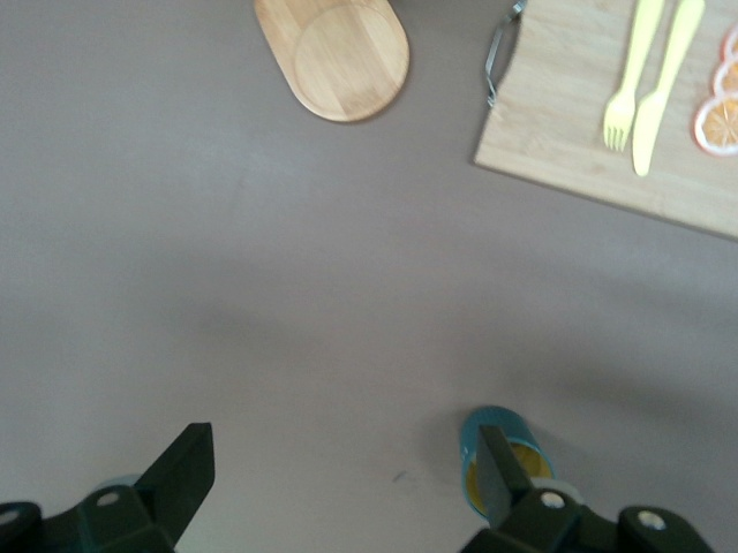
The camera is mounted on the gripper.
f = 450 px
depth from camera for the spot at (367, 477)
Options: 20.3 in | 10.1 in
Answer:
20.3 in
Measure how much further back the spot at (27, 394) is relative to the spot at (649, 243).
Options: 4.4 in | 2.1 in
Answer:
4.4 in
Camera-to-spot at (556, 343) range?
Options: 7.8 in | 12.1 in | 5.0 in | 18.9 in
Answer:
18.9 in
